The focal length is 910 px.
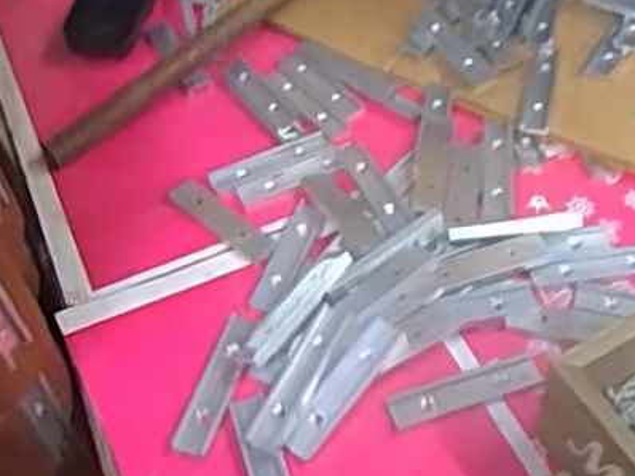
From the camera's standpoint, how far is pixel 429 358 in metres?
0.48

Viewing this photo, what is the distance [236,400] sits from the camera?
18.34 inches

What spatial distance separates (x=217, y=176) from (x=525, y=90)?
0.684 ft

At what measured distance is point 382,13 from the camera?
0.69 meters

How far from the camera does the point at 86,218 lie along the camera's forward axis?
0.57 meters

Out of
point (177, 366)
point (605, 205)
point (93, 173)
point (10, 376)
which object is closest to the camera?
point (10, 376)

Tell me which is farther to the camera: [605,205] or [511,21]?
[511,21]

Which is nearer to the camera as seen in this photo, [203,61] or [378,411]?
[378,411]

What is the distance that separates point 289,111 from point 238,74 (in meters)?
0.05

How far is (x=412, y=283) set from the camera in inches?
19.01

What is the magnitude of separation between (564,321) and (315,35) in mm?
300

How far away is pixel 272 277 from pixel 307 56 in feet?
0.62

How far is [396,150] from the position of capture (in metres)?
0.58

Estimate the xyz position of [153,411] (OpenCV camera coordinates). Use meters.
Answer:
(-0.081, 0.086, 0.470)

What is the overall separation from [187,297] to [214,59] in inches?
7.74

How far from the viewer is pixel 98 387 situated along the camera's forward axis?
0.49m

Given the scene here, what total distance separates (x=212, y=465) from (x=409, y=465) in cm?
9.4

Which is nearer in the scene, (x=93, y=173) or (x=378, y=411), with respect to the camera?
(x=378, y=411)

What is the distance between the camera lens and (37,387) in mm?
461

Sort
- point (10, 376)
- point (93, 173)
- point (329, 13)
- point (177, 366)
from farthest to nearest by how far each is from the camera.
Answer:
point (329, 13)
point (93, 173)
point (177, 366)
point (10, 376)

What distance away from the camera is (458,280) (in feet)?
1.63

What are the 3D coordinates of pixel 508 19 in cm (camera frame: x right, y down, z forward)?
(13.3, -15.1, 62.0)

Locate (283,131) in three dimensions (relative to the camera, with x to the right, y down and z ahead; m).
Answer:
(-0.022, -0.069, 0.595)
